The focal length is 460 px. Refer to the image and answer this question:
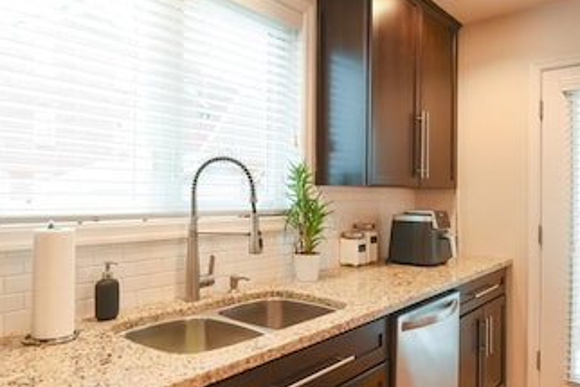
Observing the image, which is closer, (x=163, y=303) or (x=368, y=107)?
(x=163, y=303)

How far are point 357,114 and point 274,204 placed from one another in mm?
617

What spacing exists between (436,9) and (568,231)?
1545 millimetres

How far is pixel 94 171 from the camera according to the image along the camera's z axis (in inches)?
65.0

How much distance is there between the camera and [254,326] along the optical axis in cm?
174

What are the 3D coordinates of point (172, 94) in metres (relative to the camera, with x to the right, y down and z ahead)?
(-0.47, -0.40, 1.89)

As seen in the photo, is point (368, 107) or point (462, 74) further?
point (462, 74)

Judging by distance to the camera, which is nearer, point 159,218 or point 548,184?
point 159,218

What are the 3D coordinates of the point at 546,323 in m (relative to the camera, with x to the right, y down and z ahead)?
(1.54, 0.78, 2.76)

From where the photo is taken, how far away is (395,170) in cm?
251

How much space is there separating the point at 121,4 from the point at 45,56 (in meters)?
0.37

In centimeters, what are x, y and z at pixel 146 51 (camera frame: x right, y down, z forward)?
(-55, -55, 180)

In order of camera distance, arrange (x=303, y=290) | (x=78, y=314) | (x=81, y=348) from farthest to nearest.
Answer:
(x=303, y=290), (x=78, y=314), (x=81, y=348)

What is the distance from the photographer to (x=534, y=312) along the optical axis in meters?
2.80

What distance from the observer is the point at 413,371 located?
6.12ft

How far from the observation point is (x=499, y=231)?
2.97 metres

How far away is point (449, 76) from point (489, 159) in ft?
1.98

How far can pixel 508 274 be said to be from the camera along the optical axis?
292 centimetres

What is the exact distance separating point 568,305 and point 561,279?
5.8 inches

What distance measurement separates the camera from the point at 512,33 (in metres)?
2.92

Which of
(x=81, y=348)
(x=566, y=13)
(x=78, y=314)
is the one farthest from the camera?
(x=566, y=13)

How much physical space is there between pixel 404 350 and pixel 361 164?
3.04 feet

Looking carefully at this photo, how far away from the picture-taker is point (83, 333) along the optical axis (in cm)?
141
